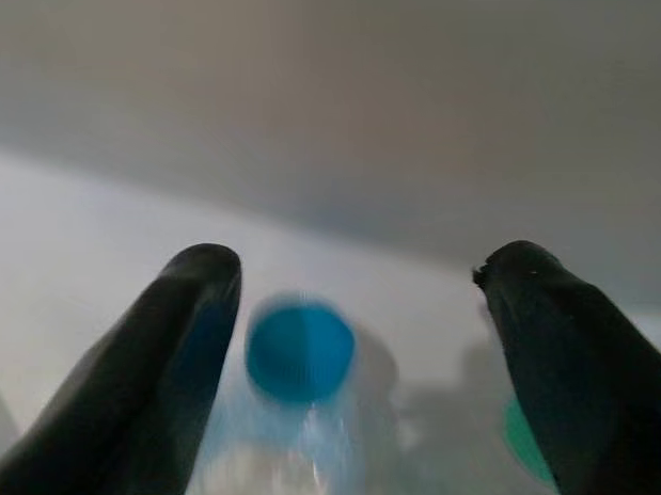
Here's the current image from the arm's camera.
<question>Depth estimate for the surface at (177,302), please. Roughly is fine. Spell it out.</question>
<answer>seven centimetres</answer>
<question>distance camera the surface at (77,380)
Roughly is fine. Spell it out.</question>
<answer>six centimetres</answer>
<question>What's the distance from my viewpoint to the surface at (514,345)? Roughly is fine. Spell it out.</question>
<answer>eight centimetres</answer>
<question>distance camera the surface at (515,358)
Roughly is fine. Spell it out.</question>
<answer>eight centimetres</answer>
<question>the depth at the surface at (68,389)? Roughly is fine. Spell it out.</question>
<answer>six centimetres</answer>
